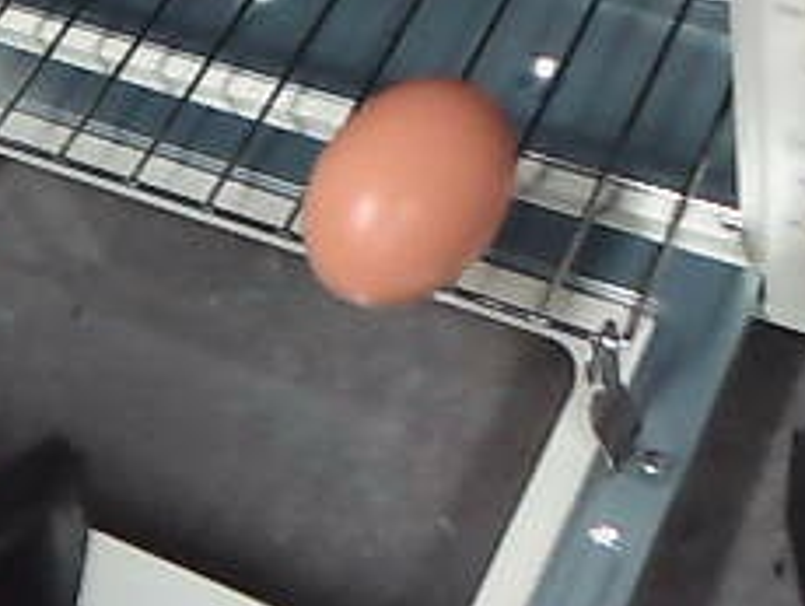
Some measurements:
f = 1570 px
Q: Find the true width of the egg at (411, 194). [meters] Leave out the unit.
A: 0.059
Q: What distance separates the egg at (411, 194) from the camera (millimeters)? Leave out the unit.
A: 357
